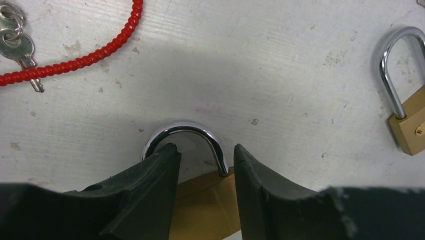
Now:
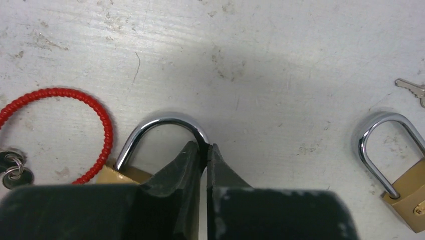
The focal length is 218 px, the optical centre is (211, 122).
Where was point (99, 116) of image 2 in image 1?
out of view
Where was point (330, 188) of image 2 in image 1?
[347, 106]
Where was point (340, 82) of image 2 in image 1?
out of view
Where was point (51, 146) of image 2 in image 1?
[62, 9]
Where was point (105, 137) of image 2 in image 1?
[134, 3]
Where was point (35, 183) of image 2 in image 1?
[36, 58]
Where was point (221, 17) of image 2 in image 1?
out of view
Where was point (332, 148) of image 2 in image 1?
[354, 62]
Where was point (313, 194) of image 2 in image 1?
on the gripper
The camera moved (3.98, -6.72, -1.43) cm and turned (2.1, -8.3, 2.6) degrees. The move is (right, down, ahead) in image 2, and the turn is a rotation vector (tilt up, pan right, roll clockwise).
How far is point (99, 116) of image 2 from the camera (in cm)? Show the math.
In image 1: out of view, so can't triangulate
Estimated depth ≈ 13.5 cm
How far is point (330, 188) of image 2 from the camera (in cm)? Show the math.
In image 1: (347, 106)
Lens distortion: small
With the camera's turn undone = (347, 106) rotated by (-2.1, 8.3, -2.6) degrees = (394, 105)
Parallax in y = 105 − 188 = -83 px
Pixels from centre = 105 − 122 = -17 px
Depth = (focal length × move down − pixels from centre × move ahead) / parallax = (218 × (-6.72) − (-17) × (-1.43)) / (-83) = (-1464.96 − 24.31) / (-83) = -1489.27 / (-83) = 17.9 cm
